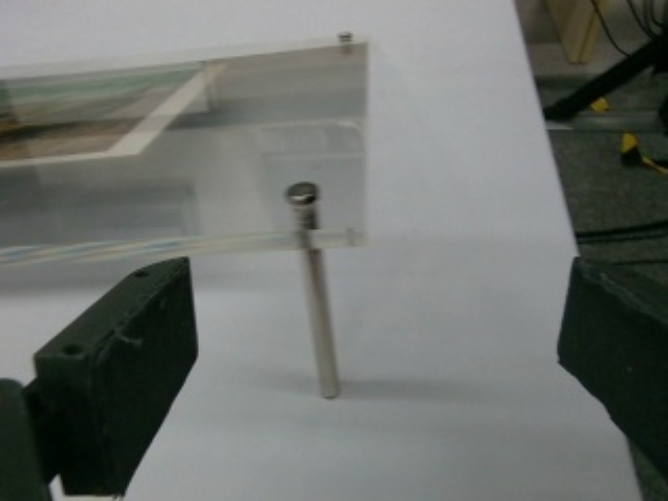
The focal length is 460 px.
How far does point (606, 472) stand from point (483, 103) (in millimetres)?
179

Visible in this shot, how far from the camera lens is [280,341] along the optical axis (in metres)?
0.15

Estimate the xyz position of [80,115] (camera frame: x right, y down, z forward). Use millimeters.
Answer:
(-154, -82, 276)

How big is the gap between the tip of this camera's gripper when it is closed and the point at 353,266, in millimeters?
60

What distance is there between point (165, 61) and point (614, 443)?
32.6cm

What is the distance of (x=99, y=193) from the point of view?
8.76 inches

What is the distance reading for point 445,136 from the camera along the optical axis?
219mm

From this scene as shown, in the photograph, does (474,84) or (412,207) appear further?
(474,84)

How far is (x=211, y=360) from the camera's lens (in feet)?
0.50

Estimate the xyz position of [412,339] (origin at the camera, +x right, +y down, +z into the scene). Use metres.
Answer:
(0.026, 0.029, 0.149)

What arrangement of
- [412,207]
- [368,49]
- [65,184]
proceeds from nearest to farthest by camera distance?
1. [412,207]
2. [65,184]
3. [368,49]

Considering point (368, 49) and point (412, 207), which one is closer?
point (412, 207)

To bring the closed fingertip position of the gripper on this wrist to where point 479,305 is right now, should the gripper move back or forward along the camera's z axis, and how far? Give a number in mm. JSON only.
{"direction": "forward", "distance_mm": 42}

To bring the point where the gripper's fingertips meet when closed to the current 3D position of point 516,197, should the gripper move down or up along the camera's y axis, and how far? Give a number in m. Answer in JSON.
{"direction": "up", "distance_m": 0.028}

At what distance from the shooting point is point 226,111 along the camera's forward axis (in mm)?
259

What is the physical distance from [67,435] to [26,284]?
15.3cm

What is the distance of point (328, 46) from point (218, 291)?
19.8 cm

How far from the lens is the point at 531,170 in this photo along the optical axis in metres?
0.20

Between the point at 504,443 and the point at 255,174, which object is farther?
the point at 255,174

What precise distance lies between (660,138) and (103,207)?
4.683 feet

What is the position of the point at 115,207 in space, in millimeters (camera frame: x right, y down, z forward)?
(-102, -20, 213)

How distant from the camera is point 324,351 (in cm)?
14.2

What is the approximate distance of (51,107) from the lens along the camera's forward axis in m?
0.29

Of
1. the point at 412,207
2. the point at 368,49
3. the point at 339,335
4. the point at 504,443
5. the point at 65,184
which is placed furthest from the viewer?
the point at 368,49

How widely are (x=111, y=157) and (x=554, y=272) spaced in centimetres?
22.0

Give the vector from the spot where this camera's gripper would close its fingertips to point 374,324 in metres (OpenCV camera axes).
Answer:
(0.004, 0.019, 0.042)

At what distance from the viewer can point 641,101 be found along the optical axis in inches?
50.65
